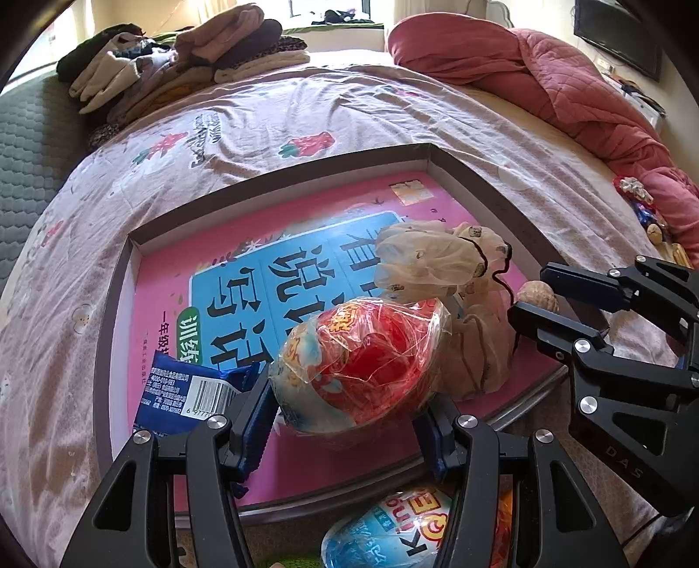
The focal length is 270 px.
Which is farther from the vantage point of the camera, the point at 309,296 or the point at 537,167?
the point at 537,167

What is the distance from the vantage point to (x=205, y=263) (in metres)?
0.19

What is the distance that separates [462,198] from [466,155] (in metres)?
0.11

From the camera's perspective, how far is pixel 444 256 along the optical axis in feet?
0.40

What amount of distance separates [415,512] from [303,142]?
0.36 m

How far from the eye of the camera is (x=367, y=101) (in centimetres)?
36.7

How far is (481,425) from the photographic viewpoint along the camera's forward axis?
7.3 cm

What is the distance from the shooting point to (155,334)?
0.510 ft

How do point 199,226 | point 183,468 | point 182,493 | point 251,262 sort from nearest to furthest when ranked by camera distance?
point 183,468, point 182,493, point 251,262, point 199,226

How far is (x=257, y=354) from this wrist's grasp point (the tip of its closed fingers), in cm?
5.1

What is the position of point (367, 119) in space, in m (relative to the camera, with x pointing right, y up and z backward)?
(0.031, 0.255, -0.320)

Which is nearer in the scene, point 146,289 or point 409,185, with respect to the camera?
point 146,289

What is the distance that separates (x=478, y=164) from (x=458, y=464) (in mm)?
301

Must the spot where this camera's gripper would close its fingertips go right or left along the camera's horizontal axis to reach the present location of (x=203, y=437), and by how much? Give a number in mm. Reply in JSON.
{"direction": "left", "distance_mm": 42}

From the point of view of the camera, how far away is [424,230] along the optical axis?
130 millimetres

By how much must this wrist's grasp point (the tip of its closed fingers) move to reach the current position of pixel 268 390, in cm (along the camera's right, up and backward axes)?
(-2.9, 0.0, 3.5)

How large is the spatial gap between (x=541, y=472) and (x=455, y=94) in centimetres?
55.6

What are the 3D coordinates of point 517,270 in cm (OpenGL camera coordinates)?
(12.5, 2.1, -16.6)

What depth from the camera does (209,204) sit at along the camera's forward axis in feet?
0.66

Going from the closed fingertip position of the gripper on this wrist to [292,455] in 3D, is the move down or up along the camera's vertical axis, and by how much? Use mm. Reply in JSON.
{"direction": "down", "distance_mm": 41}

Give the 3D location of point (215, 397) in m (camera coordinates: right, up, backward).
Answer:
(-0.060, -0.045, -0.108)

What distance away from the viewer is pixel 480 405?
0.12m

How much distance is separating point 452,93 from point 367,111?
200mm

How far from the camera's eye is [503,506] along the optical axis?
8.0 cm

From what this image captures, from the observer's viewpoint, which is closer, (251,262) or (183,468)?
(183,468)

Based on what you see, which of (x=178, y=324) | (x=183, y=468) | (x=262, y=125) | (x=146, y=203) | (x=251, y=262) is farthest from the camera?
(x=262, y=125)

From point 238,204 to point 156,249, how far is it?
88mm
